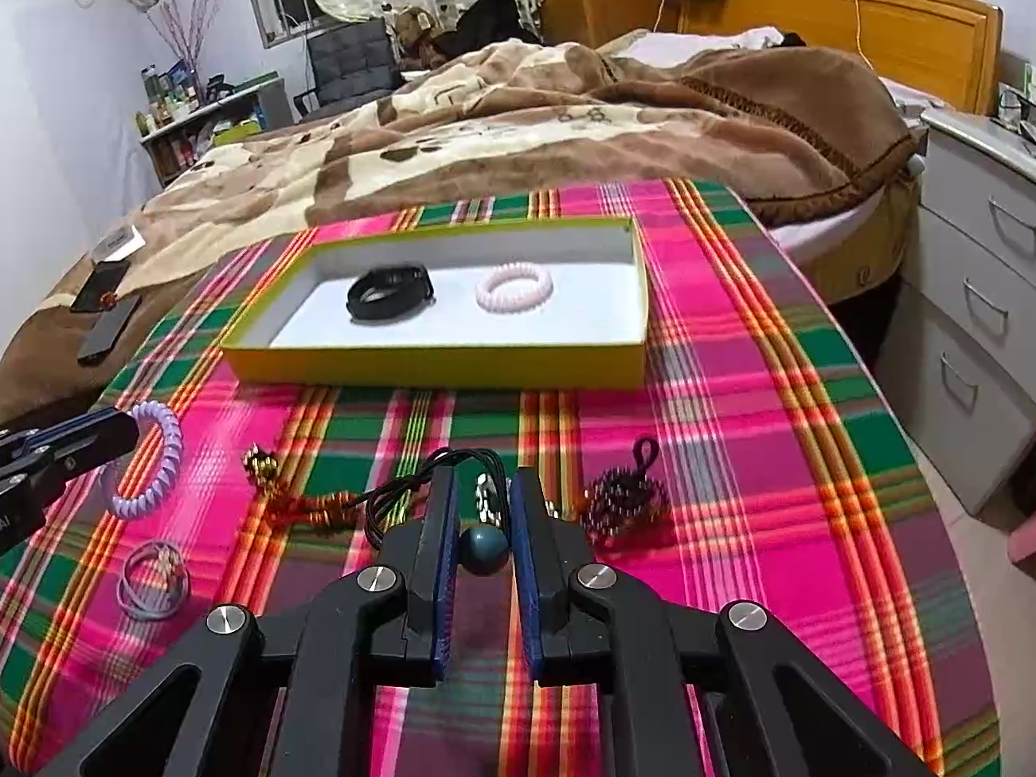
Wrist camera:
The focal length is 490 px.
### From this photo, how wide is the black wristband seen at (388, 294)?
6.4 cm

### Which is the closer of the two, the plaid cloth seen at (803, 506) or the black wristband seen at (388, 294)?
the plaid cloth

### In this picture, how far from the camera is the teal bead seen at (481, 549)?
11.1 cm

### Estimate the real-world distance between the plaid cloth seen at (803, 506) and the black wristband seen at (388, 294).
29.2 cm

